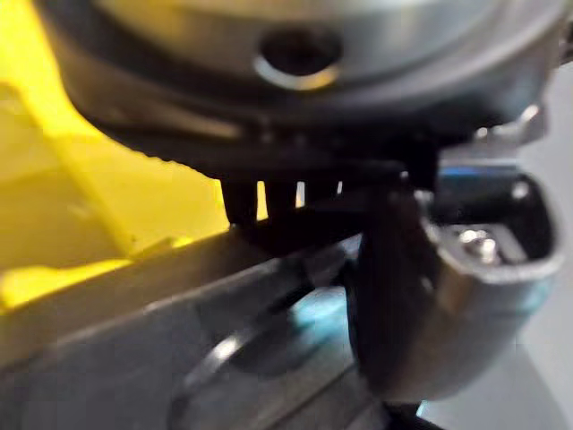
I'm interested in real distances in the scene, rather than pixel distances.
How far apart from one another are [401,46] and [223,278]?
0.055 metres

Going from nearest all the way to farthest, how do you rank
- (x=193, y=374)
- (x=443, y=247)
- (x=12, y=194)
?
(x=443, y=247) → (x=193, y=374) → (x=12, y=194)

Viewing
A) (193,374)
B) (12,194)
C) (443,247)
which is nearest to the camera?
(443,247)

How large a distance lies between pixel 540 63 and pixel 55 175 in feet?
0.491

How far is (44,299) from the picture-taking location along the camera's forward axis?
62 mm

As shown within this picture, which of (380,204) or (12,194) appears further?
(12,194)

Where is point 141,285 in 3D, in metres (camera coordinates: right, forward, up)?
(-0.037, 0.063, -0.013)

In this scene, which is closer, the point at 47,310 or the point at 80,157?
the point at 47,310

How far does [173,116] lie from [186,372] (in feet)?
0.182

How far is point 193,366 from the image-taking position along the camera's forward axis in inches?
2.48

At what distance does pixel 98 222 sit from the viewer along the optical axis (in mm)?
115

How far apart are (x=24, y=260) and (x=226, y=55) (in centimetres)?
10.7

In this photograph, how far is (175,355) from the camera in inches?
2.38

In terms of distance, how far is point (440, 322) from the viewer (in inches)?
1.78

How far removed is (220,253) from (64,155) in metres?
0.095

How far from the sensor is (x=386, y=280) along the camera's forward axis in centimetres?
5.2

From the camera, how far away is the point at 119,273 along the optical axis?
67mm

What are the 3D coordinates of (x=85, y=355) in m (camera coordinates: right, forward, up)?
(-0.042, 0.053, -0.025)

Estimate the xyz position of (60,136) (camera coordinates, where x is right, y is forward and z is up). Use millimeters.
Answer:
(-100, 111, 39)

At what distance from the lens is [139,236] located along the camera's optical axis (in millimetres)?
130

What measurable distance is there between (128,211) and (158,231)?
0.017m

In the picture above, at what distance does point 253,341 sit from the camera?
69 mm

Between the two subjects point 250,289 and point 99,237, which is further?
point 99,237
